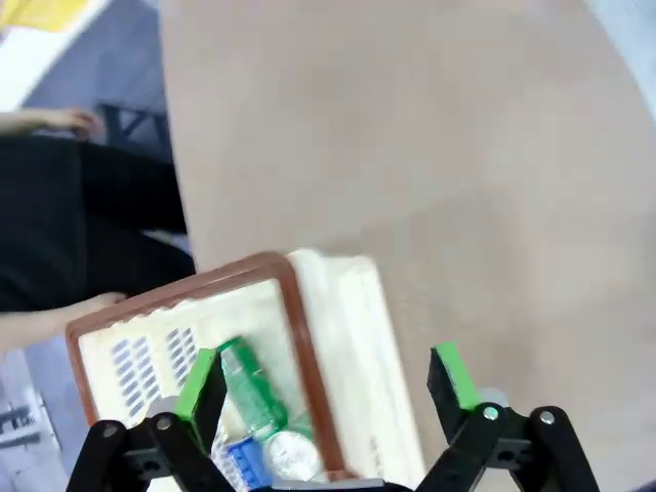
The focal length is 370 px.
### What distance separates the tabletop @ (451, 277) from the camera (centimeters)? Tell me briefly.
36.4 cm from the camera.

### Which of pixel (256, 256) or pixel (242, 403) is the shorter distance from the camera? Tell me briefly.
That's pixel (256, 256).

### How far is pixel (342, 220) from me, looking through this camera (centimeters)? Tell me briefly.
It's 40.5 cm away.

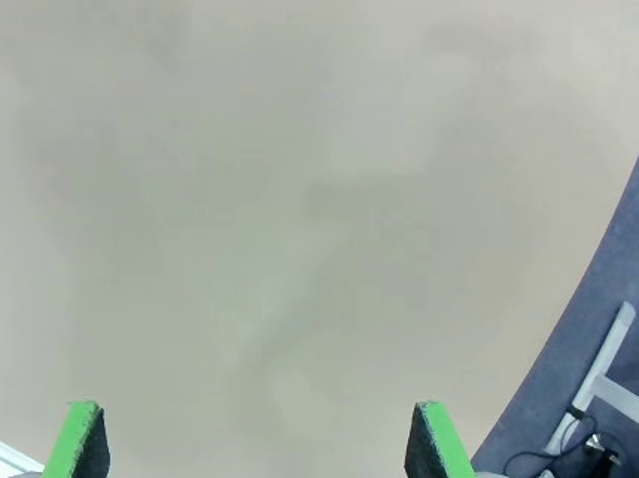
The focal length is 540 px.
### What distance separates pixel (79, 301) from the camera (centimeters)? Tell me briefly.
33.5 cm from the camera.

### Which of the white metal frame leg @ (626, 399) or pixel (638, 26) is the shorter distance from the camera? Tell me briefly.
That's pixel (638, 26).

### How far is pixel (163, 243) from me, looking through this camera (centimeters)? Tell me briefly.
It's 34.2 cm away.

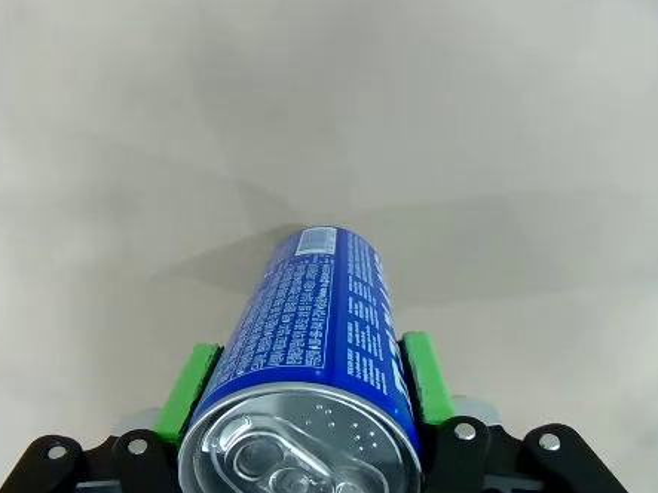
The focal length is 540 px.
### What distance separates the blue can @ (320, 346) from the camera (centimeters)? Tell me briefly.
11.2 cm from the camera.

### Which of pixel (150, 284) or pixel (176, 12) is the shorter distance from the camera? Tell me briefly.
That's pixel (176, 12).

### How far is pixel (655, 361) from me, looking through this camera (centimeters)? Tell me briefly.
It's 29.0 cm away.

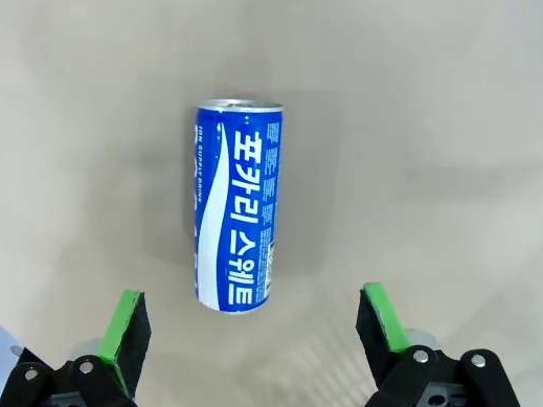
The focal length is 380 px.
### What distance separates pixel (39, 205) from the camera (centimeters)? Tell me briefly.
26.5 cm from the camera.

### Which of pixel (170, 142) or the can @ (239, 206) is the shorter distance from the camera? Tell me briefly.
That's the can @ (239, 206).

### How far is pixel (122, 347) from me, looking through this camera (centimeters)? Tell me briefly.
It's 10.3 cm away.

